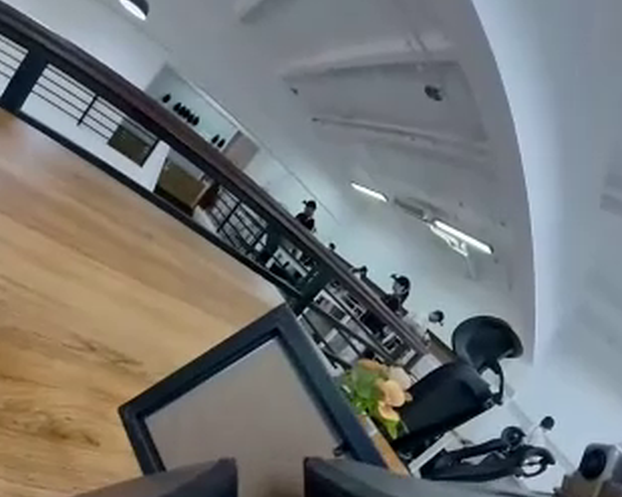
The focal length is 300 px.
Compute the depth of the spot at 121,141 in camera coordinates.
187.9 in.

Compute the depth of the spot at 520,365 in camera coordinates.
168.4 in.

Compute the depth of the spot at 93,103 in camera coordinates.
175.3 in.

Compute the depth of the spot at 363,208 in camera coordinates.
242.2 in.

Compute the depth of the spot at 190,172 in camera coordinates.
227.1 in.

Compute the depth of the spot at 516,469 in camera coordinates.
39.4 in.

